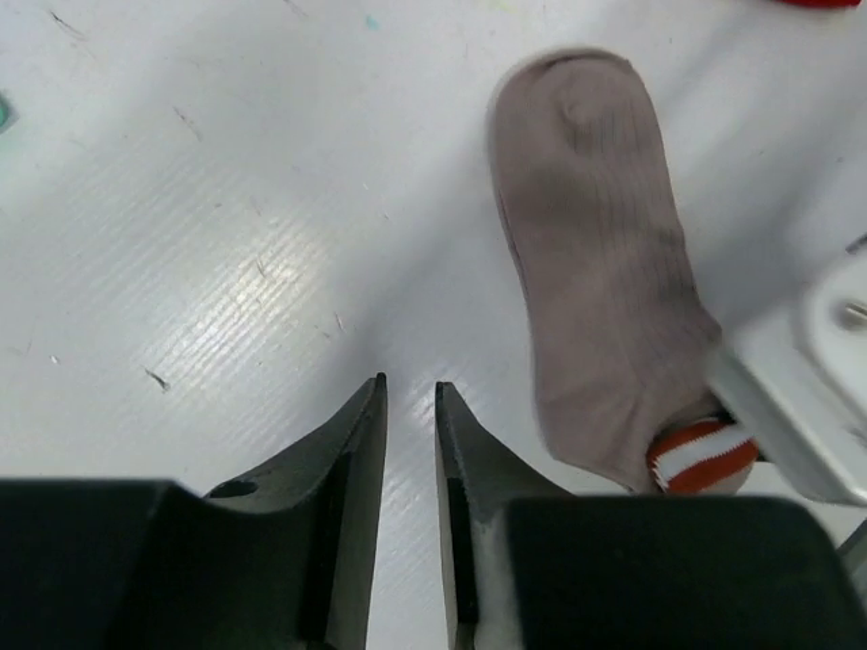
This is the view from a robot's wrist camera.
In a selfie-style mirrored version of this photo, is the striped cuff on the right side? no
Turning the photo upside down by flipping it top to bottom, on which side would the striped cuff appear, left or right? right
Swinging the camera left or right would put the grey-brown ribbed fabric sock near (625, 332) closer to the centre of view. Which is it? right
